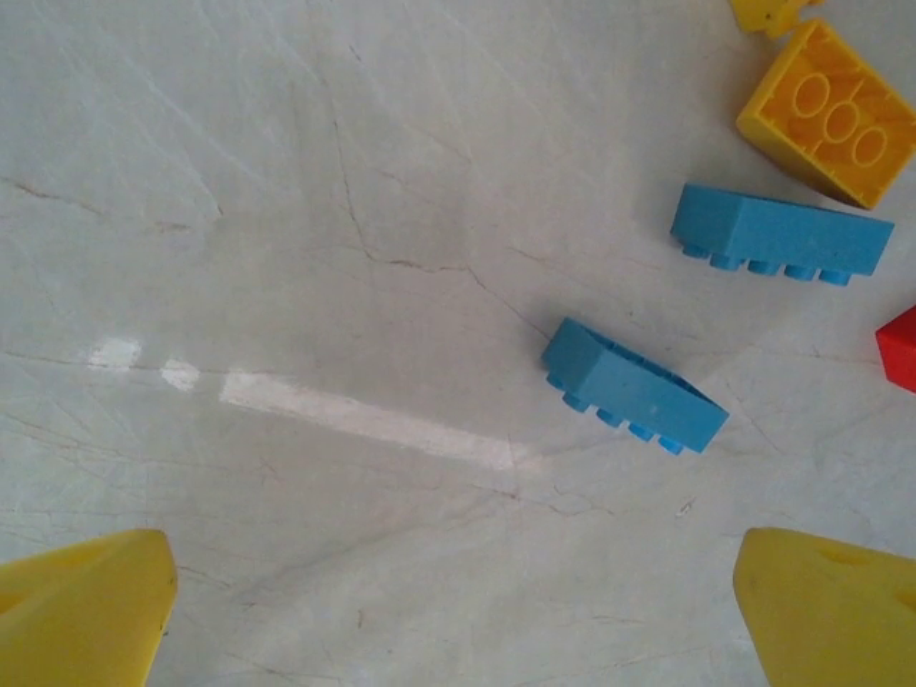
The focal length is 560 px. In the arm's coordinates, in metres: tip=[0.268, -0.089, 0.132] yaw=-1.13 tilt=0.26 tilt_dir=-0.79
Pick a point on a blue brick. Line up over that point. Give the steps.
Blue brick: at (596, 372)
Where the gripper would land: (371, 331)
Gap right in the image ≈ 0.070 m
Gap up in the image ≈ -0.010 m
Image right, in the arm's axes = (cos(yaw), sin(yaw)) = (cos(-1.13), sin(-1.13)) = (0.427, -0.904)
Image up, in the arm's axes = (-sin(yaw), cos(yaw)) = (0.904, 0.427)
Move = gap right · image right + gap up · image up = 0.070 · (0.427, -0.904) + (-0.010) · (0.904, 0.427) = (0.021, -0.068) m
Target = tip + move = (0.268, -0.089) + (0.021, -0.068) = (0.289, -0.157) m
Length of the move = √(0.021² + (-0.068)²) = 0.071 m
Lined up already (within 0.02 m)? 0.071 ≥ 0.02, so no
